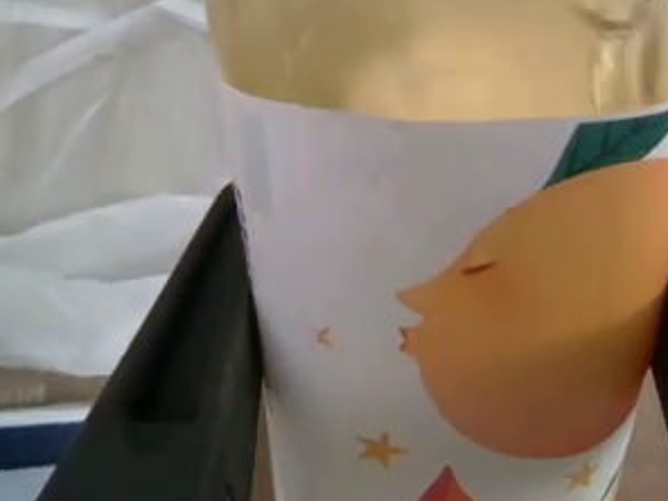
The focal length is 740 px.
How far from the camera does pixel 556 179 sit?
7.5 cm

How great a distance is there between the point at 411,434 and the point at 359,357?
1.3cm

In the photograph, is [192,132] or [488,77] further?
[192,132]

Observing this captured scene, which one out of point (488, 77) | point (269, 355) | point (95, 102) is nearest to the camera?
point (488, 77)

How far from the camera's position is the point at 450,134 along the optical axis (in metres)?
0.07

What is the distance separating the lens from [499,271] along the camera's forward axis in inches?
3.16

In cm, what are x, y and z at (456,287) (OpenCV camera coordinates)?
(1.4, 0.4, 8.2)

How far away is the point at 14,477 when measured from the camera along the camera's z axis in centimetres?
19.1

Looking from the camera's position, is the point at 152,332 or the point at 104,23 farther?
the point at 104,23

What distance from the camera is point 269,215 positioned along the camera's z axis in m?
0.09

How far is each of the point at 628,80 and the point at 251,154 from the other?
4.2 centimetres

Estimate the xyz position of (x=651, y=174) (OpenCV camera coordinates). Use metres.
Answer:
(0.035, -0.008, 0.079)

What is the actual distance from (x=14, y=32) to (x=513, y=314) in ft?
0.79

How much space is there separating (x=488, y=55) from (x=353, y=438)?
53mm

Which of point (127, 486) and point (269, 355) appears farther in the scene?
point (269, 355)

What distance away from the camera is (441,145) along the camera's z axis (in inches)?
2.88

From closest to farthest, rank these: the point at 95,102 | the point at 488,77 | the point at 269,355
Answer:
the point at 488,77 < the point at 269,355 < the point at 95,102

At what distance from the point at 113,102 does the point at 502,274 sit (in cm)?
24.2

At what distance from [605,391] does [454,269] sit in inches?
1.18

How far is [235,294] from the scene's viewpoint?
97 millimetres

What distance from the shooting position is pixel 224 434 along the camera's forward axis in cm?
8.0

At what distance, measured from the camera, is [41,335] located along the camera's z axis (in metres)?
0.21

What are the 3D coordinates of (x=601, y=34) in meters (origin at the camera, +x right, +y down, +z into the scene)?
(0.027, -0.021, 0.071)
